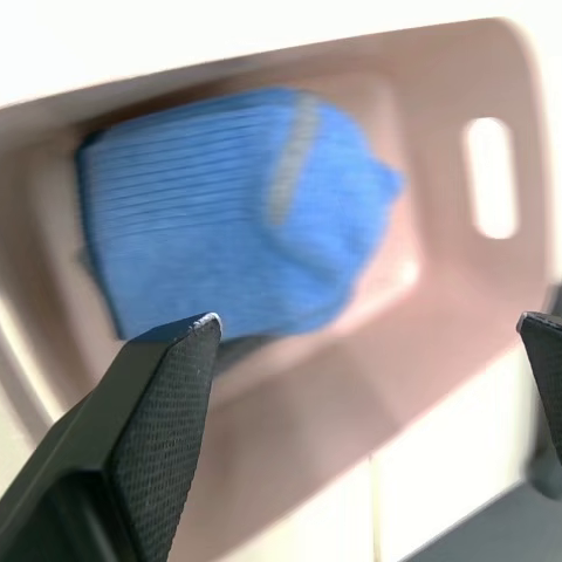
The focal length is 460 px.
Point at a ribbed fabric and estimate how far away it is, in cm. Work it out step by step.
Location: (240, 205)
Opposite edges: (87, 240), (396, 193)
Size in the image = √((396 - 87)² + (240 - 193)²) = 313 px
Physical size ≈ 12.0 cm
Distance from the camera = focal length · physical size / size in the image = 460 · 12.0 / 313 = 17.6 cm
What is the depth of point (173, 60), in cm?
12.3
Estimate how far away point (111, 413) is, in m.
0.061
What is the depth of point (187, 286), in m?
0.172
